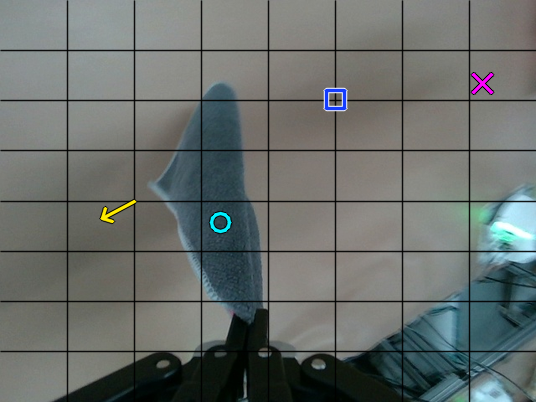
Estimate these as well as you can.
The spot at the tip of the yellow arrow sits 50.0cm from the camera.
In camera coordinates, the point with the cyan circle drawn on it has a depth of 15.2cm.
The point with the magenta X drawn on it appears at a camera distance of 73.7cm.
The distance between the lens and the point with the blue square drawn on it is 59.4cm.
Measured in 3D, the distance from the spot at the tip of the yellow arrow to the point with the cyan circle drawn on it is 42.2cm.
